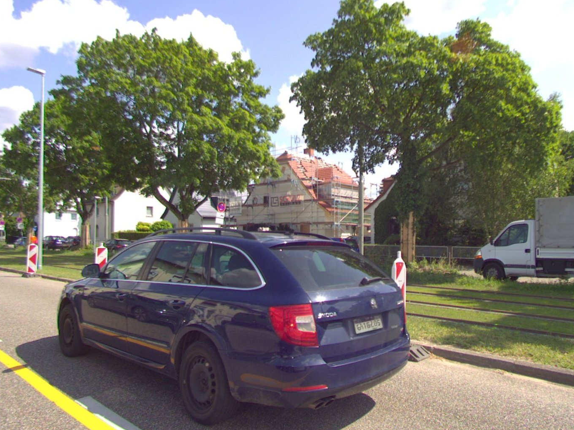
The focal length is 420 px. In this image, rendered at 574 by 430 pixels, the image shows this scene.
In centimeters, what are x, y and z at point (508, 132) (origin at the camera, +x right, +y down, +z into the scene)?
(734, -267, 1348)

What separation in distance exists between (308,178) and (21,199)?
106 feet

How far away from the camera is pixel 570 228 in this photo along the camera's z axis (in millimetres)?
12293

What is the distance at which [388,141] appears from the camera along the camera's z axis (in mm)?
18573

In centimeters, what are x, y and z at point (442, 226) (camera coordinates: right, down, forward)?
(912, 67, 2400)

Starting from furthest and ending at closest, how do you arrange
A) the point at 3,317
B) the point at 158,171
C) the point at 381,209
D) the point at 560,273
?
the point at 381,209
the point at 158,171
the point at 560,273
the point at 3,317

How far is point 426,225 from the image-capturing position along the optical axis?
2495 cm

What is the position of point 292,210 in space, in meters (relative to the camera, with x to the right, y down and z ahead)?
(0.58, -0.38, 38.83)

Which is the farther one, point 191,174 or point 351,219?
point 351,219

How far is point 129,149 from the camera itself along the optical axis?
1117 inches

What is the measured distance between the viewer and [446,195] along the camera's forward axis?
22.3 meters

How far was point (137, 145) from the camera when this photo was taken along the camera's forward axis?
27.1 m

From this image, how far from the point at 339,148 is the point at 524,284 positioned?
9934mm

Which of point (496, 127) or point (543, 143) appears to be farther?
point (496, 127)

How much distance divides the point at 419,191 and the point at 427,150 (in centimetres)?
359

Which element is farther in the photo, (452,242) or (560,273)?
(452,242)

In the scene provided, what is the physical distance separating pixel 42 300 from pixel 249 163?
21891 millimetres

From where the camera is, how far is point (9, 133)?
126 feet

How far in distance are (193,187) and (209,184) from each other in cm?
182

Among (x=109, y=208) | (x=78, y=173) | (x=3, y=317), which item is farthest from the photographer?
(x=109, y=208)

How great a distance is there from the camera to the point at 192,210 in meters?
27.4

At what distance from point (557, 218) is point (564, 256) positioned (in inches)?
46.2

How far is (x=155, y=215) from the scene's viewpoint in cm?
6695
